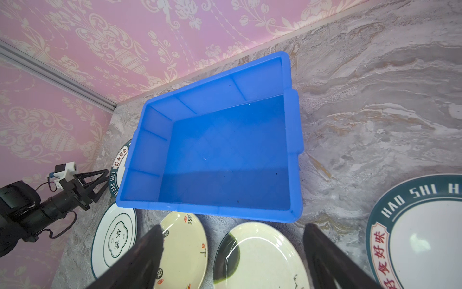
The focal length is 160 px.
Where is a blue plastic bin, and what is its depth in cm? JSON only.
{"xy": [217, 146], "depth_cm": 37.9}
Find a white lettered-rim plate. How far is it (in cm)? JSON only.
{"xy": [116, 230], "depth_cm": 44.2}
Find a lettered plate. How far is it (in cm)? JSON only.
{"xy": [117, 169], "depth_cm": 53.1}
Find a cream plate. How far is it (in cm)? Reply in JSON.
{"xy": [257, 258], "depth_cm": 26.8}
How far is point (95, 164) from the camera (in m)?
0.635
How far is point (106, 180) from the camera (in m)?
0.524
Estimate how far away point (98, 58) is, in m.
0.542
